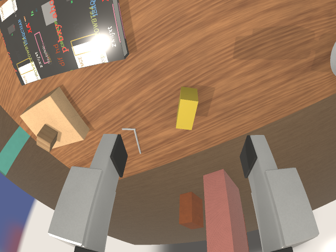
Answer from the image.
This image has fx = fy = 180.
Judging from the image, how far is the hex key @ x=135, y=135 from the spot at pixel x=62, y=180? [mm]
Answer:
approx 2486 millimeters
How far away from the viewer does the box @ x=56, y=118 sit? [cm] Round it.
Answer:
Approximately 28 centimeters.
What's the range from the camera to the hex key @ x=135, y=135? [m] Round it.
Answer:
I'd say 0.33 meters.
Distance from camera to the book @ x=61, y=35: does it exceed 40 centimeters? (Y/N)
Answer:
N
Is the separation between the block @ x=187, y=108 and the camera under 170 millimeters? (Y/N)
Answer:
N
